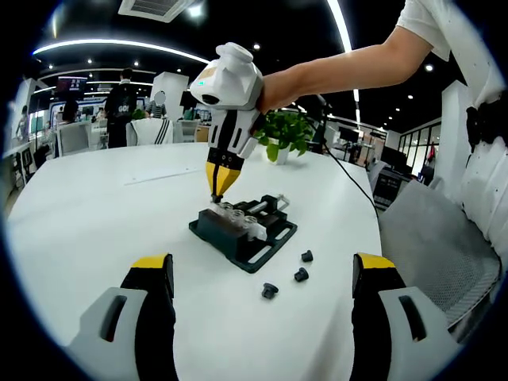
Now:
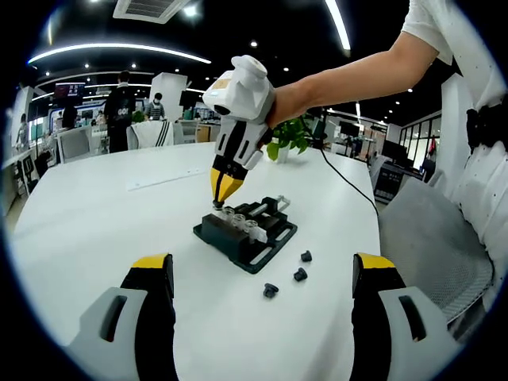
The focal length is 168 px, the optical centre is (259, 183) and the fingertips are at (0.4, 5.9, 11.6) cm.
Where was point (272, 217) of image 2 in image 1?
[271, 216]
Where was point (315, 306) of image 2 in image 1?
[316, 307]
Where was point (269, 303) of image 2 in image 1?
[268, 303]
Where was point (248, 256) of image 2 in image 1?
[246, 255]
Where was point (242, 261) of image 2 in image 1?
[240, 259]
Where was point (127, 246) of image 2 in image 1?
[121, 239]
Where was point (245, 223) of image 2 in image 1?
[244, 219]
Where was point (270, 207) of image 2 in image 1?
[269, 205]
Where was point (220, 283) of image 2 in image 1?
[217, 282]
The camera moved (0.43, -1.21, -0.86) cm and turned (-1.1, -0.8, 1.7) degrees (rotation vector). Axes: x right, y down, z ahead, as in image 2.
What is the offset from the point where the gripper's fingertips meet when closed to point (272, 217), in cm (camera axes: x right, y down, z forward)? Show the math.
Match in image 1: (271, 216)
Lens distortion: small
With the camera's turn undone = (271, 216) rotated by (1.1, 0.8, -1.7) degrees = (274, 212)
Parallax in y = 212 - 217 = -5 px, too small to triangulate
Depth by eye ≈ 30.9 cm
Right of the camera = (x - centre x) * depth / focal length = (272 - 259) * 30.9 / 168 = 2.4 cm
Down from the camera = (y - centre y) * depth / focal length = (217 - 183) * 30.9 / 168 = 6.3 cm
Offset = (right, down, depth) - fingertips = (2.4, 6.3, 30.9) - (0.4, 5.9, 11.6) = (2.0, 0.4, 19.3) cm
Is that point where the fingertips would close? no
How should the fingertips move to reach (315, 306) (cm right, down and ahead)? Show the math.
Match in image 1: (316, 307)
Lens distortion: too large to triangulate
Depth by eye ≈ 15.8 cm
Right of the camera ≈ 6.9 cm
Down from the camera ≈ 15.3 cm
Offset = (right, down, depth) - fingertips = (6.9, 15.3, 15.8) - (0.4, 5.9, 11.6) = (6.5, 9.4, 4.2) cm
Is that point where the fingertips would close? no
